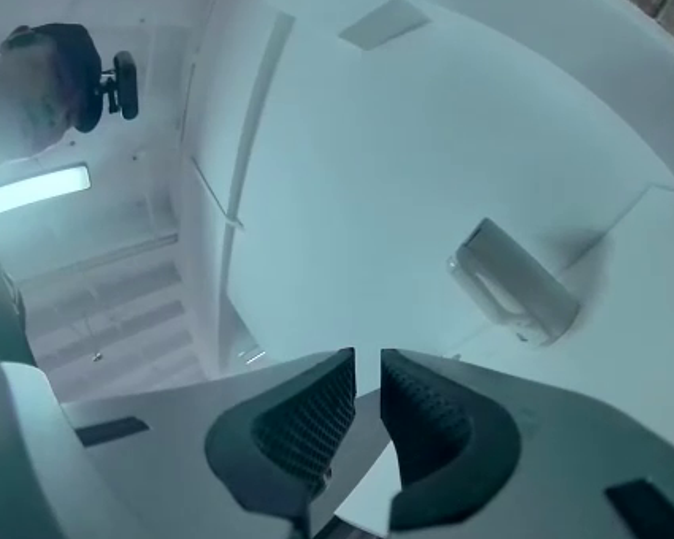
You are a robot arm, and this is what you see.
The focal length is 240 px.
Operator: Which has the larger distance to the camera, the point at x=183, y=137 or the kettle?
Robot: the point at x=183, y=137
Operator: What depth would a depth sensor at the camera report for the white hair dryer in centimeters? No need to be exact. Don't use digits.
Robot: not in the image
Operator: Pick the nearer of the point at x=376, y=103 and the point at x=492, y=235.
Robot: the point at x=492, y=235
